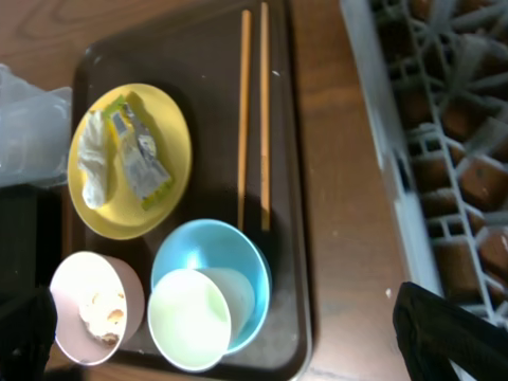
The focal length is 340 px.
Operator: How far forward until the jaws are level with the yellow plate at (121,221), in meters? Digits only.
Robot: 0.290
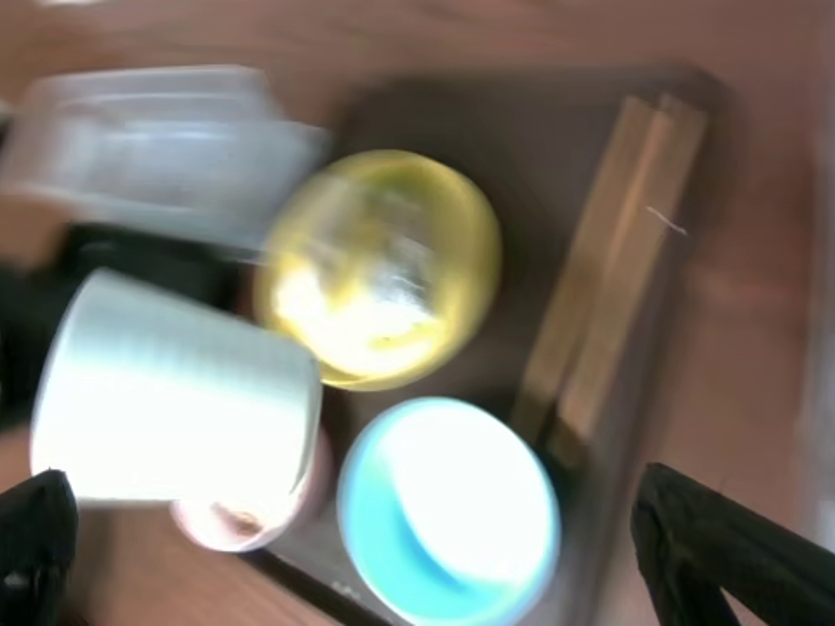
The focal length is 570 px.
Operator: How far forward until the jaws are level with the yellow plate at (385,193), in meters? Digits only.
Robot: 0.357
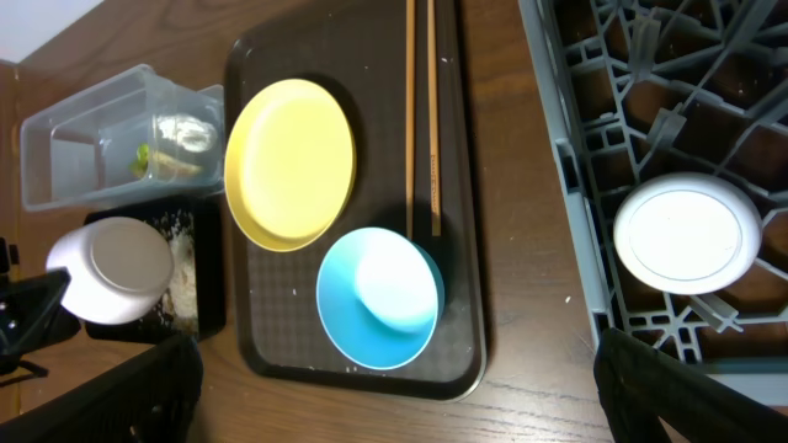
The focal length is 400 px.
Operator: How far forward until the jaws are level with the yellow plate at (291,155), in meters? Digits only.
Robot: 0.362
